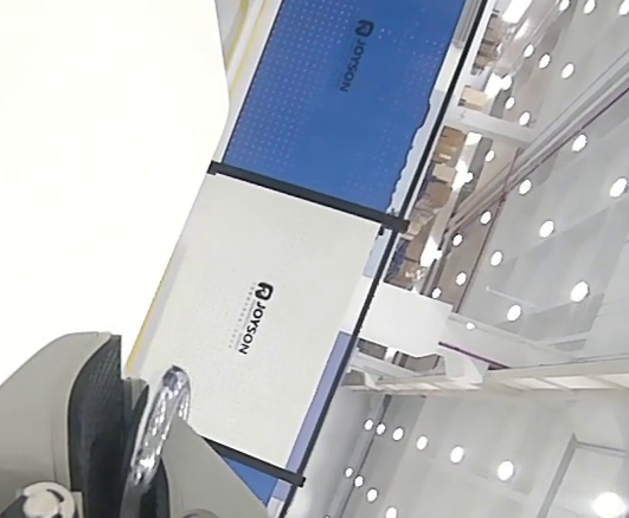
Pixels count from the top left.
Q1. Can you tell me which is farther away, the spot at (565, 366) or the spot at (235, 266)? Return JSON.
A1. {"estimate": "spot at (565, 366)"}

Q2. How far from the camera would you say the spot at (347, 95) is in cm? Return JSON.
A2. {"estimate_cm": 339}

Q3. What depth does the camera see the spot at (213, 186) at in cm? Return JSON.
A3. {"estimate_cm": 329}

Q4. I want to know how far the spot at (492, 2) is from the camera. (Unit: cm) Return JSON.
A4. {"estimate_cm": 353}

Q5. Of the spot at (552, 8) and the spot at (299, 345), which has the smaller depth? Return JSON.
A5. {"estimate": "spot at (299, 345)"}

Q6. Roughly how far is the spot at (565, 366) from the spot at (552, 8) in the actual scene in cm? Return JSON.
A6. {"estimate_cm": 394}

Q7. How far does the spot at (347, 95) sit from the spot at (213, 186) in cm? Return JSON.
A7. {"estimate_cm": 82}

